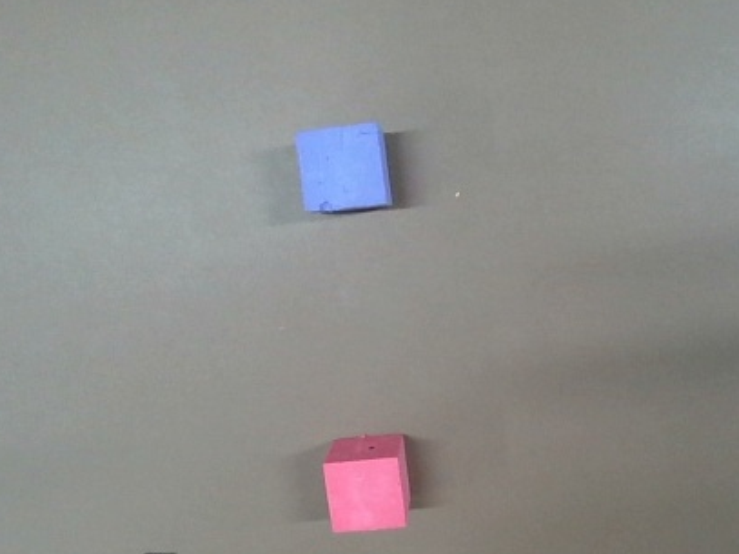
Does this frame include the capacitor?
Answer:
no
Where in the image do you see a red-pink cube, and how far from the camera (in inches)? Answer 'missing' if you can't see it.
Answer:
column 367, row 484, 21 inches
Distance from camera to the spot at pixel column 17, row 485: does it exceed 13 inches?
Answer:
yes
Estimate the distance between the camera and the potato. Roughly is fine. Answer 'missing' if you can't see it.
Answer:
missing
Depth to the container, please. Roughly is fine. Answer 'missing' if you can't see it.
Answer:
missing
